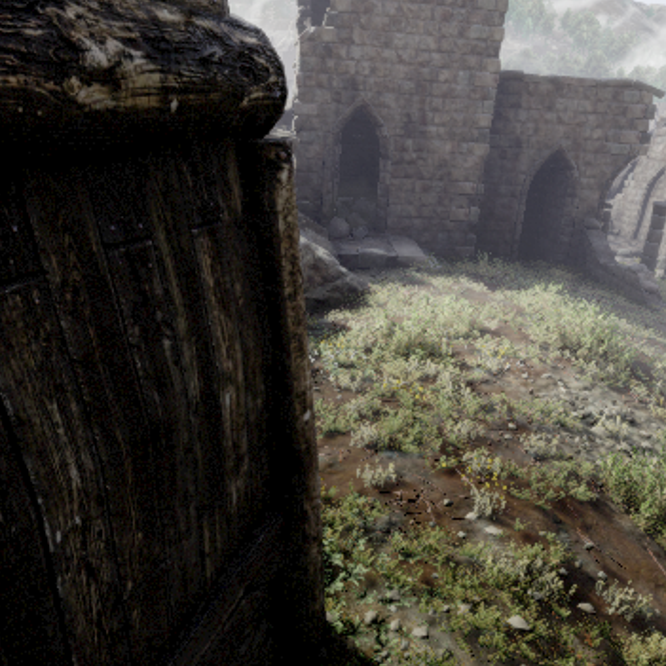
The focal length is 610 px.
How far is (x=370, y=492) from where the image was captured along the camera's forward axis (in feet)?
20.8

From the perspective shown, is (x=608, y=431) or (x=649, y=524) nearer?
(x=649, y=524)

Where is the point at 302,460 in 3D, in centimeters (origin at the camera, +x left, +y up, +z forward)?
(17, -72, 351)

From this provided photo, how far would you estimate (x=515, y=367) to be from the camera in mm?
10404

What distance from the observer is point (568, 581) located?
550 cm

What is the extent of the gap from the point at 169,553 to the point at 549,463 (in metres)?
5.78

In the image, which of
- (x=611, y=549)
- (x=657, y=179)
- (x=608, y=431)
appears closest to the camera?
(x=611, y=549)

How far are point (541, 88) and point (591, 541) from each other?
17.0 m

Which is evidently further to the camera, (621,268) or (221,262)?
(621,268)

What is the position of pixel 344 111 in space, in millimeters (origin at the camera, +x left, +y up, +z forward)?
(-354, 6709, 17910)

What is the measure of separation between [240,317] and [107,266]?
0.89m

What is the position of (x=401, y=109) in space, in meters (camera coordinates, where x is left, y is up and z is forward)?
(-2.08, 6.82, 18.00)

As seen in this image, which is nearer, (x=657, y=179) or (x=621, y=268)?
(x=621, y=268)

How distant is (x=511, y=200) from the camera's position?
2049cm

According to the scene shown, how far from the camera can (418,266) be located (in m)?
17.4

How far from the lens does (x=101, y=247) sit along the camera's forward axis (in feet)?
6.19

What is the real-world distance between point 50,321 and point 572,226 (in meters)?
21.6

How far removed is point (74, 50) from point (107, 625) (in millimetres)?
1837

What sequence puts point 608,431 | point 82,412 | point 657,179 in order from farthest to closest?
point 657,179, point 608,431, point 82,412

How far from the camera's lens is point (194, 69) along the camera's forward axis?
2.05 metres

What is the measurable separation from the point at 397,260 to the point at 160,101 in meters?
15.8

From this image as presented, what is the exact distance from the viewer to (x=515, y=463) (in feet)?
21.7

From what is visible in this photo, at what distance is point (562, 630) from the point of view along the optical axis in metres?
4.90
